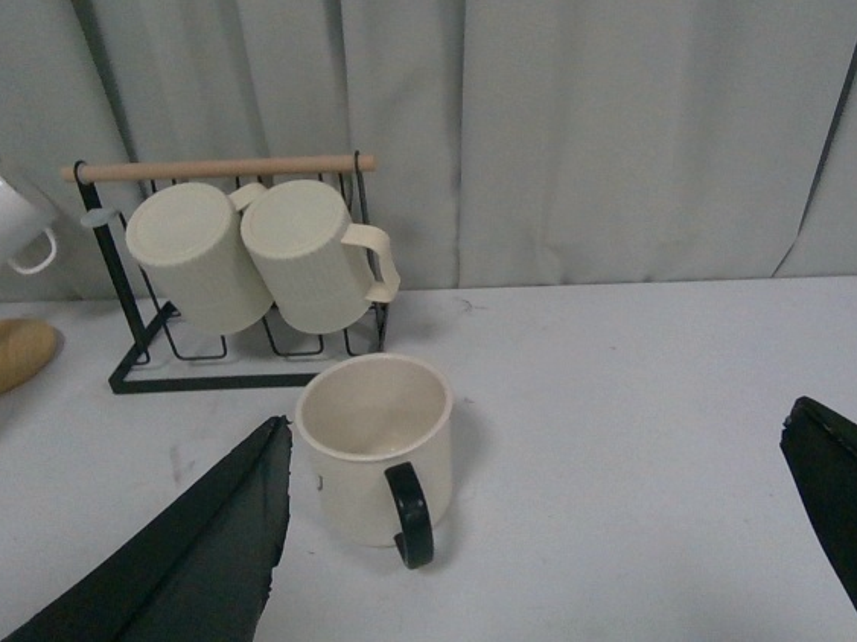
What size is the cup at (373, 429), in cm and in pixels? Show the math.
Real size ≈ 11.6 cm
Edges: (372, 544), (375, 354)
Size in the image = √((375 - 372)² + (544 - 354)²) = 190 px
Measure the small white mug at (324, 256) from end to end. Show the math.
Real size ≈ 11.5 cm
Edges: (285, 182), (357, 318)
Size in the image = √((357 - 285)² + (318 - 182)²) = 154 px
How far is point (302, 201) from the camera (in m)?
0.427
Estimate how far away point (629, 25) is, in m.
0.473
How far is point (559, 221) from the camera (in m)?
0.580
